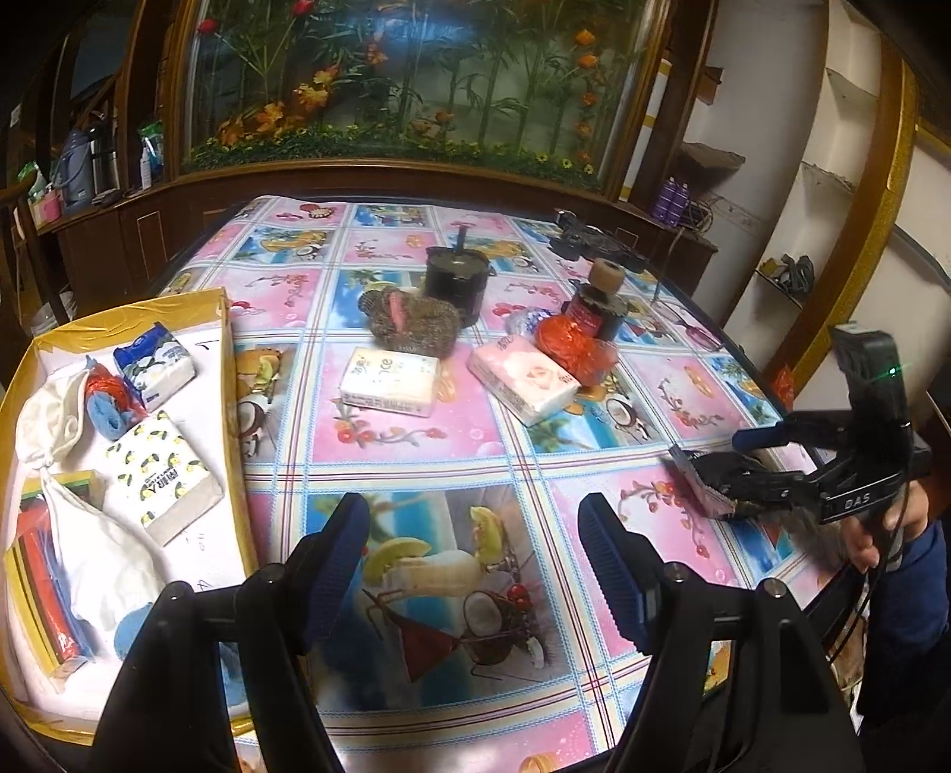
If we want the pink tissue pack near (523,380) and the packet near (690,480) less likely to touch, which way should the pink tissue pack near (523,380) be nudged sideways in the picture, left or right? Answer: left
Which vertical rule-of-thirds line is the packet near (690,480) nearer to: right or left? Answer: right
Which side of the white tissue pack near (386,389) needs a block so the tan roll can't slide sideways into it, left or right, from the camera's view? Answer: right
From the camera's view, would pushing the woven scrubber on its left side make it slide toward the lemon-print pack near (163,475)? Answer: no
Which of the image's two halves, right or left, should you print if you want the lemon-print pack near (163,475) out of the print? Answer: right
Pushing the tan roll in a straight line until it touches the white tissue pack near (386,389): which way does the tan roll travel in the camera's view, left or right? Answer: left
